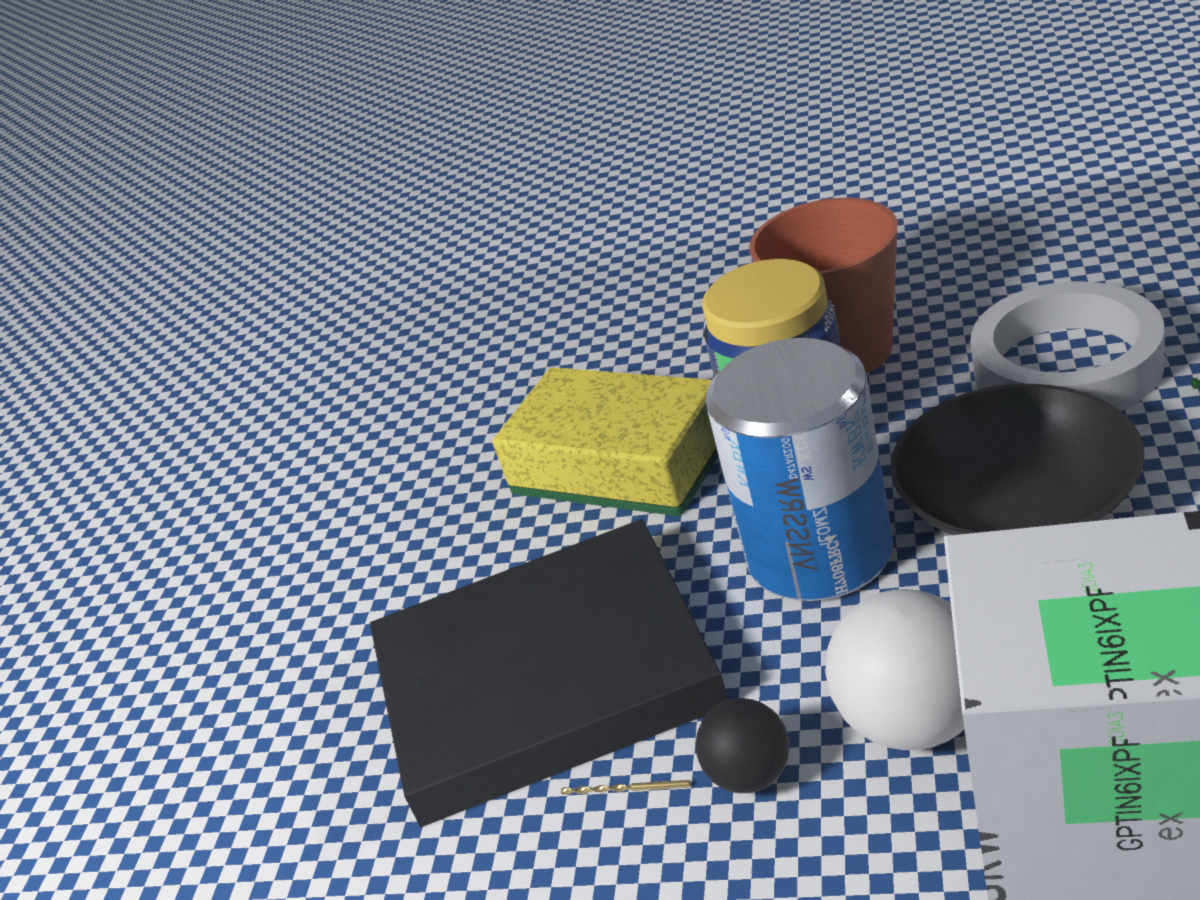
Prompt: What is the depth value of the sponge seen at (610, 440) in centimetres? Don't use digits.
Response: Seventy-five centimetres

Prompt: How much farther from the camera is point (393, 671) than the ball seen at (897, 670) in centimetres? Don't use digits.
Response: Twelve centimetres

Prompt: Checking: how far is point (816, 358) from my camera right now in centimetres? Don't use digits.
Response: Sixty-four centimetres

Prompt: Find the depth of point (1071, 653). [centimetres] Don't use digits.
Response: Thirty-six centimetres

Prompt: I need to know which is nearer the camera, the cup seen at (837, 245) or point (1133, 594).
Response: Point (1133, 594)

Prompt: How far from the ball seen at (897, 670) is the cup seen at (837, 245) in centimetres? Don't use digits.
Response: Thirty-five centimetres

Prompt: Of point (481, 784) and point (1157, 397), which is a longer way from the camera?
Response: Point (1157, 397)

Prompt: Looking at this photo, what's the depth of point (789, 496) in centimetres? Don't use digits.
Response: Sixty-three centimetres

